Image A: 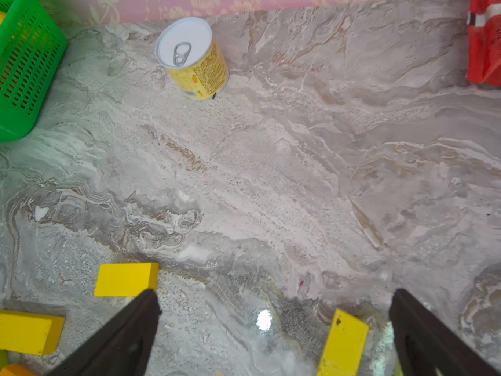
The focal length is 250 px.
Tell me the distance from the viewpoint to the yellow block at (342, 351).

0.207 meters

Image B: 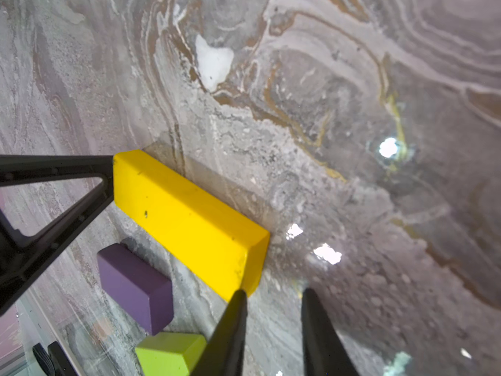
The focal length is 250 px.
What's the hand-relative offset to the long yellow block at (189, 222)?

0.035 meters left / 0.021 meters up / 0.019 meters forward

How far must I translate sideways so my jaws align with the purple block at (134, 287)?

0.081 meters left

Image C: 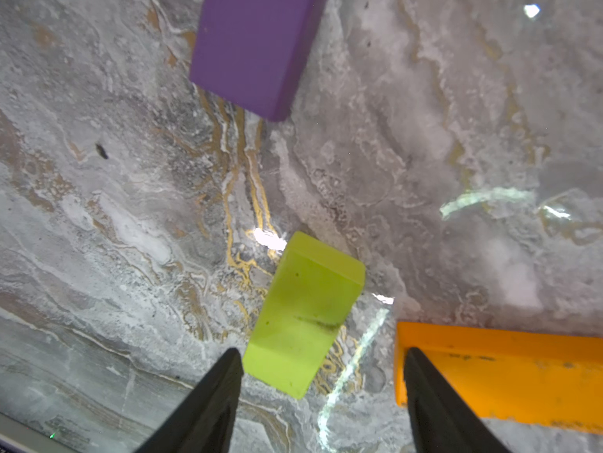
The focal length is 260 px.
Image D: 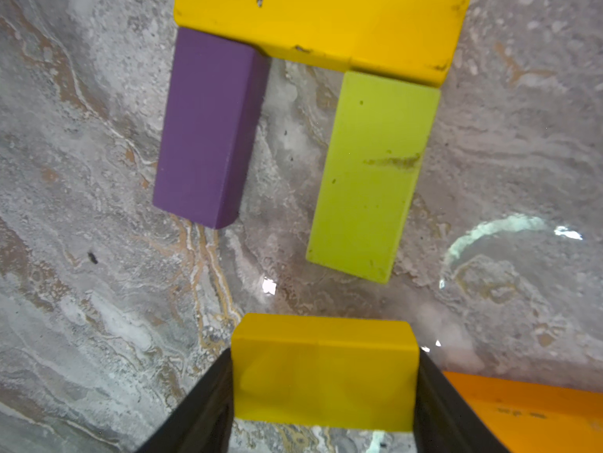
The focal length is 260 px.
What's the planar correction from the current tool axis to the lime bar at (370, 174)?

0.016 meters right / 0.061 meters up

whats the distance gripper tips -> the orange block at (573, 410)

0.089 meters

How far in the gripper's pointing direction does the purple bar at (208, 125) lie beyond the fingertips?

0.032 meters

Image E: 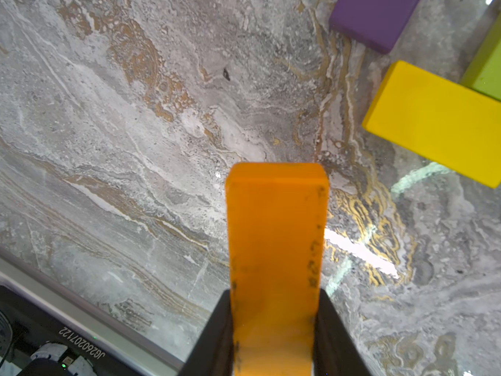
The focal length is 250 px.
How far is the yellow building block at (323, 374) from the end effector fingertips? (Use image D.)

0.012 meters

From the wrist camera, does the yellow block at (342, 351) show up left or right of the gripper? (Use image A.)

Right

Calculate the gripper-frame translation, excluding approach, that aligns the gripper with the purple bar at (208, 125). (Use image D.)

0.039 meters left / 0.073 meters up

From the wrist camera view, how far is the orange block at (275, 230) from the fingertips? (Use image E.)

0.041 meters

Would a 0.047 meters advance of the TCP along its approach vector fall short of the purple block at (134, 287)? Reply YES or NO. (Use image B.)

NO

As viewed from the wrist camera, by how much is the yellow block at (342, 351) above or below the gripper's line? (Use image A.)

0.137 meters down

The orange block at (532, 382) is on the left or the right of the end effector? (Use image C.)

Right

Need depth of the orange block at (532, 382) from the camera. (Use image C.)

0.091 meters

